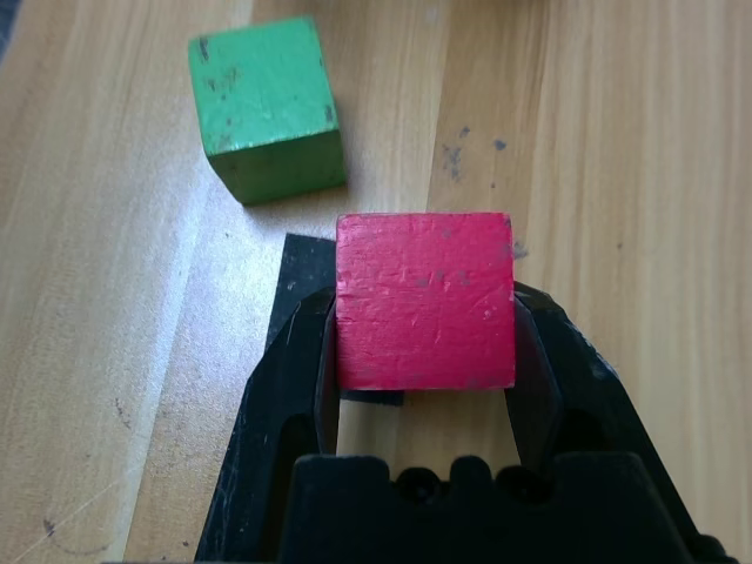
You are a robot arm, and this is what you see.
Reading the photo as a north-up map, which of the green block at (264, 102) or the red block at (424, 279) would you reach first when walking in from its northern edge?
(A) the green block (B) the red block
A
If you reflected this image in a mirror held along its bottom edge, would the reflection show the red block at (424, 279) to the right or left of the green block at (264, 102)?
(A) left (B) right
B
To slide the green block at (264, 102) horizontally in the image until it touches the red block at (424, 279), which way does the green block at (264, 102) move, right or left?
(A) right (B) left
A
